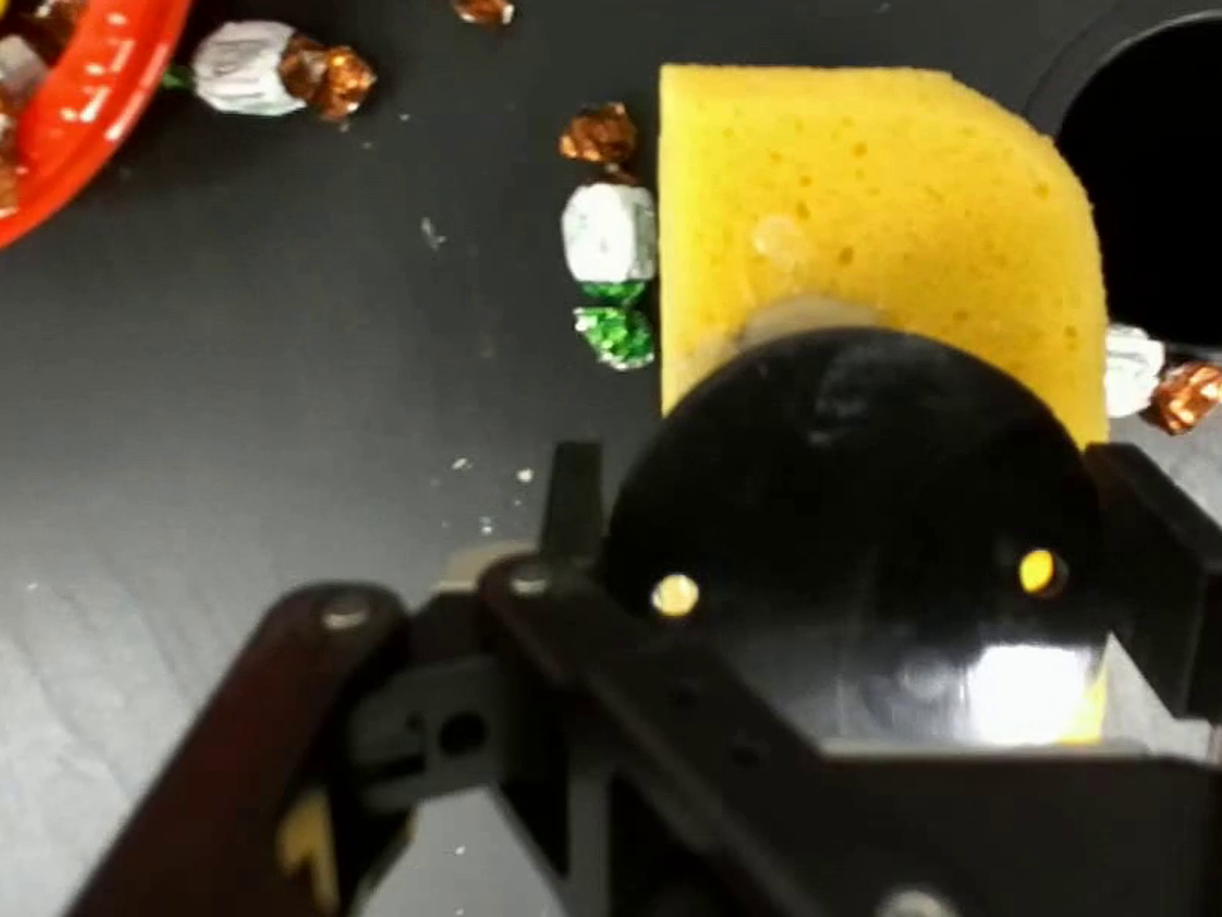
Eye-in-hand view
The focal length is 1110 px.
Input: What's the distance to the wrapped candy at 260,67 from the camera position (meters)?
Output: 0.250 m.
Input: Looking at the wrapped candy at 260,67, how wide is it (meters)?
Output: 0.020 m.
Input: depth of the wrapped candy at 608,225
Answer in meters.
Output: 0.247 m.
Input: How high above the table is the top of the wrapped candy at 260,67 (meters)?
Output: 0.019 m.
